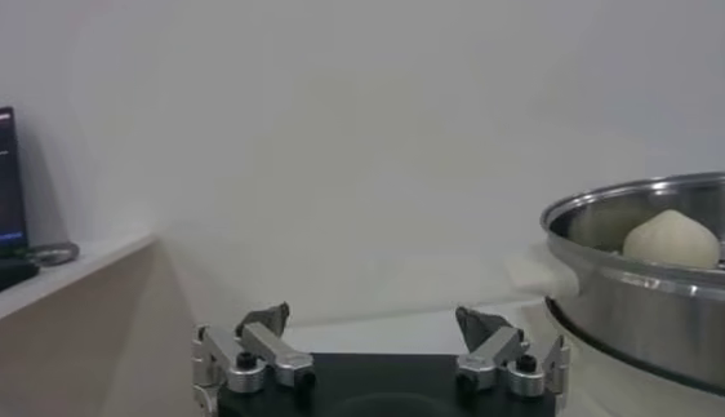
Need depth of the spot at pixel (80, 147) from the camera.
75.0 centimetres

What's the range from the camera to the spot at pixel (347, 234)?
71.5 centimetres

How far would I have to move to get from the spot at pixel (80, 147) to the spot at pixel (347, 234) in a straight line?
50.4 centimetres

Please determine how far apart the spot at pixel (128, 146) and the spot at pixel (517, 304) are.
70.8 centimetres

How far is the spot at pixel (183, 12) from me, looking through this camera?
68.7 centimetres

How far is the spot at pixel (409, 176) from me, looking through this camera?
68.6 centimetres

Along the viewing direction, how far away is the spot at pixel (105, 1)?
70.2 centimetres

